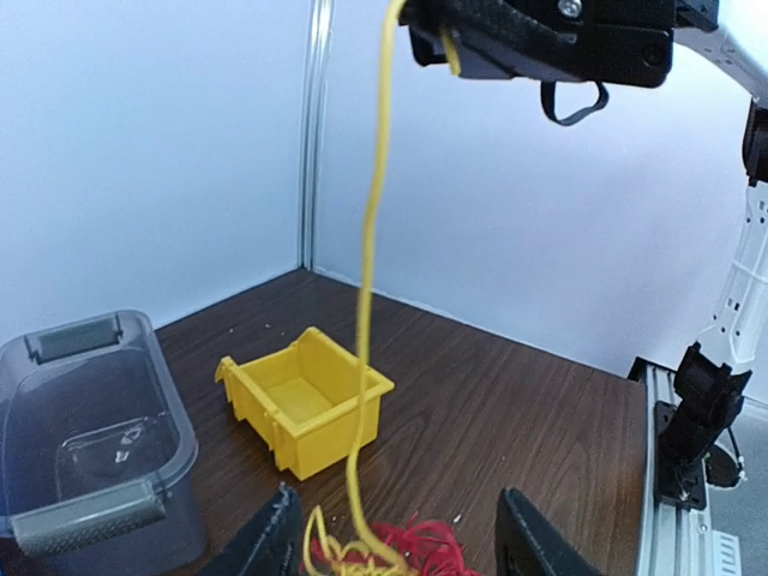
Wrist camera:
In this picture, how far from the camera is the yellow bin at pixel x=297, y=393? Reply in plain English.
Approximately 47.8 centimetres.
How far are the tips of the gripper jaws from the grey bin at pixel x=100, y=450? Reply in plain English.
Roughly 41.5 centimetres.
How far to the side of the end effector does the yellow bin at pixel x=297, y=393 lie? Reply in plain English.
It comes to 12.4 centimetres to the left.
